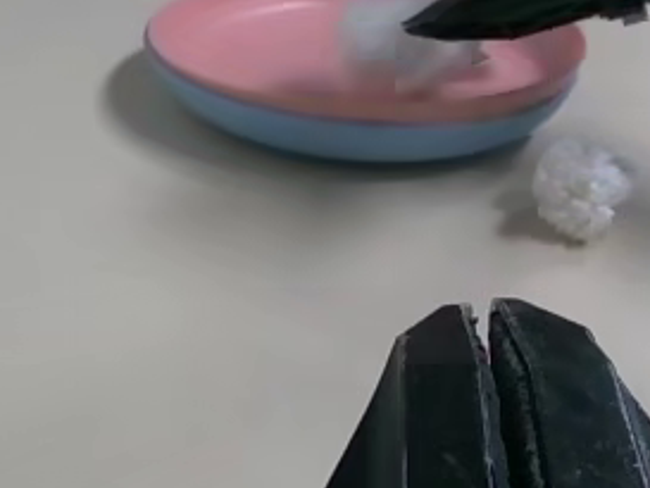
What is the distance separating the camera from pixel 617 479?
0.215 feet

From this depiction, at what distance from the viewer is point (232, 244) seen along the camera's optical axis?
31.5 cm

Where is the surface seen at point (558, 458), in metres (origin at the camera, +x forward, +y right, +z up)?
(0.067, 0.017, -0.016)

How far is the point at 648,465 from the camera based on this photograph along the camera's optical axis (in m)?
0.067

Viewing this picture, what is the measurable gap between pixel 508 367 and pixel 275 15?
0.421 m

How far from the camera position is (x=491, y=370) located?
8.0cm

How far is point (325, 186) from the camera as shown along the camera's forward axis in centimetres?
35.1

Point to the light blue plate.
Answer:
[348, 134]

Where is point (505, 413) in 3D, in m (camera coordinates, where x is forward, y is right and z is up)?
(0.074, 0.015, -0.014)

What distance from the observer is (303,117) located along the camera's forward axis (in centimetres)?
34.9

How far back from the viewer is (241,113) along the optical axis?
35.7 centimetres

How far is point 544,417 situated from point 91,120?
34.5cm

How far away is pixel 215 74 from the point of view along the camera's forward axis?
1.349ft

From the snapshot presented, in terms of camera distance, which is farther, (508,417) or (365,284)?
(365,284)

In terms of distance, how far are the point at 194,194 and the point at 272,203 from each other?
0.093 ft

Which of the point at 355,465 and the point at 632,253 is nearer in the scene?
the point at 355,465

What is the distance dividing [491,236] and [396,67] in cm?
10.9
